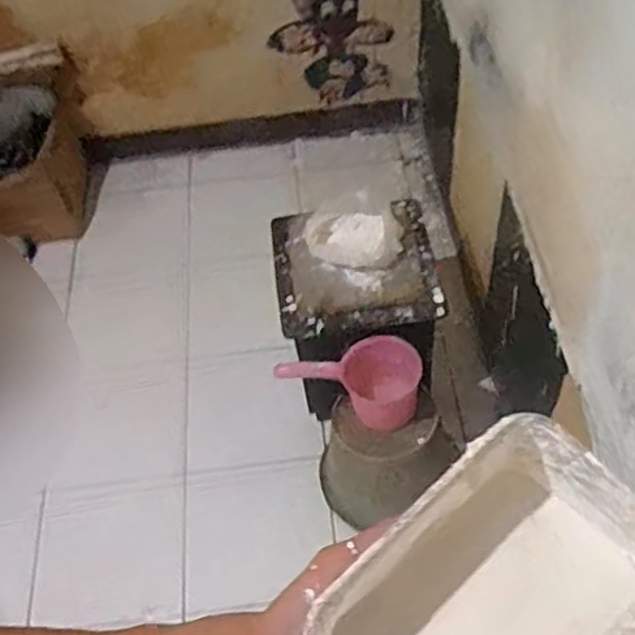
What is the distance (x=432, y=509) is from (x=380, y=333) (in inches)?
37.33

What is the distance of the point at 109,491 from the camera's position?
1.537 meters

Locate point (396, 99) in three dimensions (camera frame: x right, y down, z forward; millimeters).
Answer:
(216, -586, 2053)

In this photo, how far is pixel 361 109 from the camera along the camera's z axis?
2075 millimetres

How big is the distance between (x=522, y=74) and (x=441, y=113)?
960 mm

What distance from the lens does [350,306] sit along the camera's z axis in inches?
51.19

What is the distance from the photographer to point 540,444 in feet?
1.243

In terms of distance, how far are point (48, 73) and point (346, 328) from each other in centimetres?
98.2

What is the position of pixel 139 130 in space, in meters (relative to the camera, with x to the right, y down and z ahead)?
(-0.460, -0.482, 2.005)

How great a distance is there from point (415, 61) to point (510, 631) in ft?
5.952

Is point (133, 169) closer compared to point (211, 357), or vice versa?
point (211, 357)

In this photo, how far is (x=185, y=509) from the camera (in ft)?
5.039

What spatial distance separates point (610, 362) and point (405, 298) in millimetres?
453

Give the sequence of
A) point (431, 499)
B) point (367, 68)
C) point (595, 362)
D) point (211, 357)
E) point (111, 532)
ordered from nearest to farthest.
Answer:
point (431, 499) → point (595, 362) → point (111, 532) → point (211, 357) → point (367, 68)

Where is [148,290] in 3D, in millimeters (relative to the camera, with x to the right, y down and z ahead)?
(-405, -62, 1828)

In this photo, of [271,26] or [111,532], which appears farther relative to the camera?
[271,26]

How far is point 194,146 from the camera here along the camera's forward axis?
2084 millimetres

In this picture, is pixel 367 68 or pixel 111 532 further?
pixel 367 68

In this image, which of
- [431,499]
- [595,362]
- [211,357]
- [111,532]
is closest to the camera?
[431,499]

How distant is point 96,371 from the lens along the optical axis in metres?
1.698

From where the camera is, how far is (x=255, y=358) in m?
1.742

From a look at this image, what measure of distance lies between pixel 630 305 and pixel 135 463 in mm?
1102

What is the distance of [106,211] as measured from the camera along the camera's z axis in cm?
199.8
